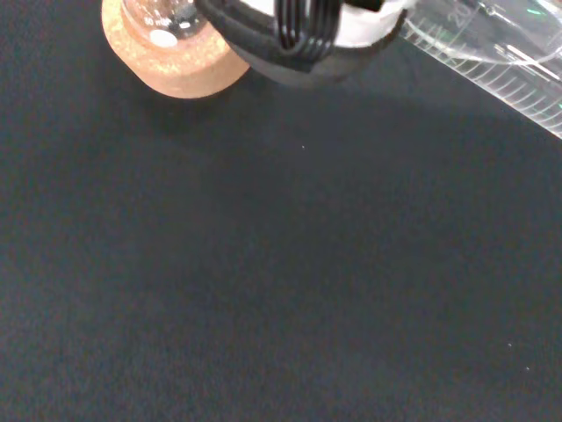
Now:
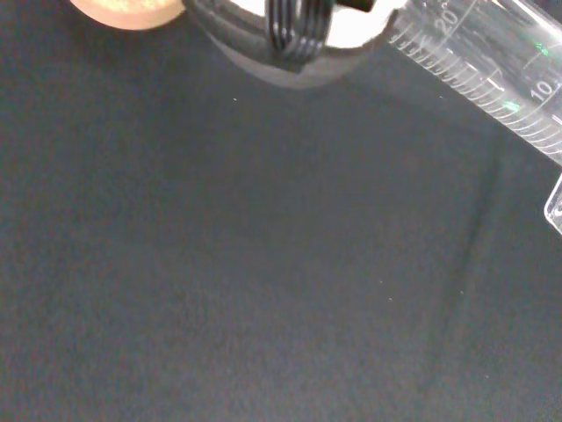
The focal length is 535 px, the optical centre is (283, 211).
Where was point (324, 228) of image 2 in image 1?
[421, 283]
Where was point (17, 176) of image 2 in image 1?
[95, 248]
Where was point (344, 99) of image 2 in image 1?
[428, 132]
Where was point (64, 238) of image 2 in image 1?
[136, 308]
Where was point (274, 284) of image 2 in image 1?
[364, 356]
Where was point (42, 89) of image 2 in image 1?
[119, 164]
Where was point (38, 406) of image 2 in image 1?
out of view
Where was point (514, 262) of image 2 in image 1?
out of view
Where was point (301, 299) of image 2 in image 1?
[401, 375]
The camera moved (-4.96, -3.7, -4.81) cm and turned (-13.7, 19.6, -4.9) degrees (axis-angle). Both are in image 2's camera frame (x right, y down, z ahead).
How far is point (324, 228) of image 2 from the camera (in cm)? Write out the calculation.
In image 1: (421, 283)
Lens distortion: small
With the camera's turn undone = (421, 283) rotated by (13.7, -19.6, 4.9) degrees = (233, 157)
Shift in x = 233 − 324 = -91 px
Pixels from centre = 233 − 283 = -50 px
Depth = (focal length × move right − pixels from centre × move ahead) ÷ shift = (535 × (-4.96) − (-50) × (-4.81)) ÷ (-91) = (-2653.6 − 240.5) ÷ (-91) = -2894.1 ÷ (-91) = 31.8 cm
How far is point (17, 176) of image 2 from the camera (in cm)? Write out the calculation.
In image 1: (95, 248)
Lens distortion: small
With the camera's turn undone = (95, 248) rotated by (13.7, -19.6, 4.9) degrees = (-154, 82)
Shift in x = -154 − 17 = -171 px
Pixels from centre = -154 − 283 = -437 px
Depth = (focal length × move right − pixels from centre × move ahead) ÷ shift = (535 × (-4.96) − (-437) × (-4.81)) ÷ (-171) = (-2653.6 − 2101.97) ÷ (-171) = -4755.57 ÷ (-171) = 27.8 cm
